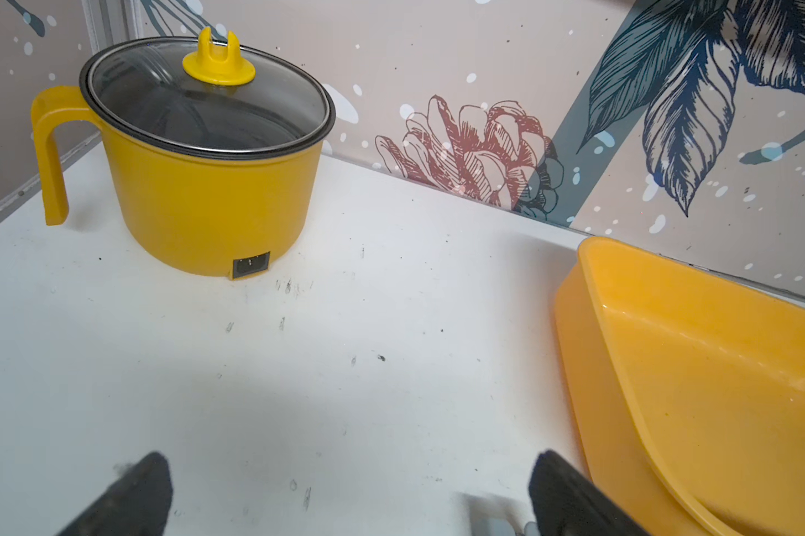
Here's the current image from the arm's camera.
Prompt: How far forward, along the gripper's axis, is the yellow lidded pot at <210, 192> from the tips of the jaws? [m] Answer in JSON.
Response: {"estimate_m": 0.174}

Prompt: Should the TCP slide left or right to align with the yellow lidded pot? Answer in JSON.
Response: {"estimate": "left"}

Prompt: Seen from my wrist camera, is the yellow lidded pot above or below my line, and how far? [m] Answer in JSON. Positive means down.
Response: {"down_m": -0.014}

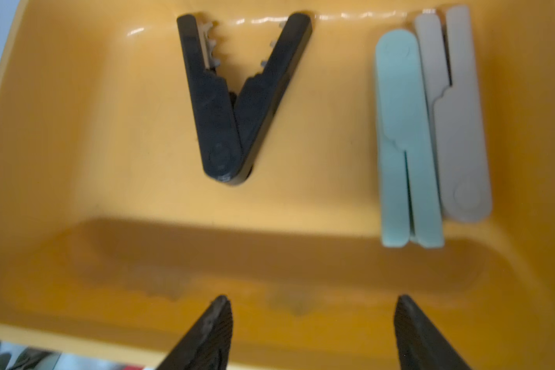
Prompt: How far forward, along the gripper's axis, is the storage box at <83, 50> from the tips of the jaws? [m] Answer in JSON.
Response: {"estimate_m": 0.174}

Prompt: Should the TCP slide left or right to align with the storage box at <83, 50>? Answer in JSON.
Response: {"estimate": "left"}

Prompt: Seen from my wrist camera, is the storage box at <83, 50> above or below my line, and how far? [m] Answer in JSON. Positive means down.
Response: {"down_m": -0.066}

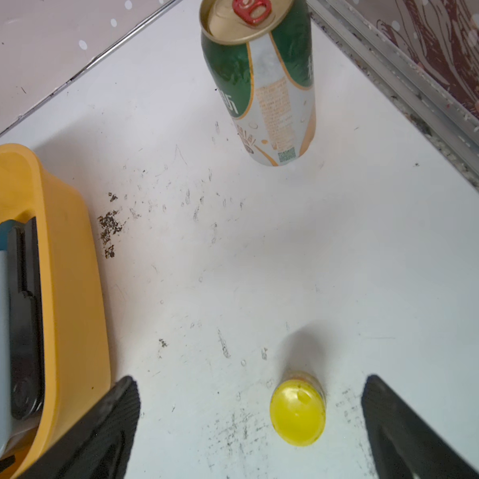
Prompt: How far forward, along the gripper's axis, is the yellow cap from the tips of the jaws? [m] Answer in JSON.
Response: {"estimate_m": 0.038}

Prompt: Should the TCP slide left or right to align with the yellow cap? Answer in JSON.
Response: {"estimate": "right"}

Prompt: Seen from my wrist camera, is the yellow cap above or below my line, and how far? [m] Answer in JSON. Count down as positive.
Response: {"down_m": 0.069}

